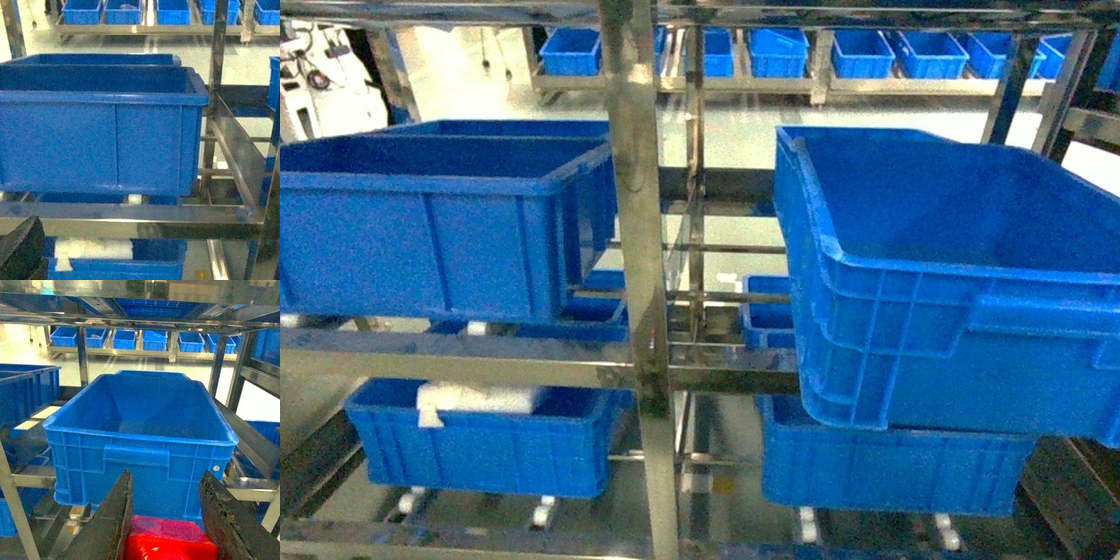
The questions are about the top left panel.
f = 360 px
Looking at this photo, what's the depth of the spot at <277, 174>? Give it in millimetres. about 467 millimetres
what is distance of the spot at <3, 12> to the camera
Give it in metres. about 1.107 metres
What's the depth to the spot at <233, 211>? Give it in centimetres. about 54.7 centimetres
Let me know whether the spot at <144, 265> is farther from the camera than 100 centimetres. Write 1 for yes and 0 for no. 0
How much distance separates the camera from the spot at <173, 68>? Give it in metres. about 0.826 metres
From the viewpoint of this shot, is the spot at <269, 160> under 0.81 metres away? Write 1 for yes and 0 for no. 1
